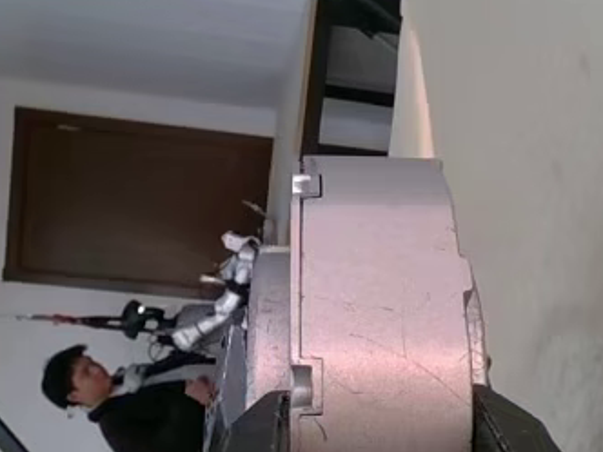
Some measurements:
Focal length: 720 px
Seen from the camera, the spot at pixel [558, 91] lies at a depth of 35.9 centimeters.
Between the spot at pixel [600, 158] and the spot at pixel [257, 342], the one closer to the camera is the spot at pixel [257, 342].
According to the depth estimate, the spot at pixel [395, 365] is 9.2 centimeters from the camera.
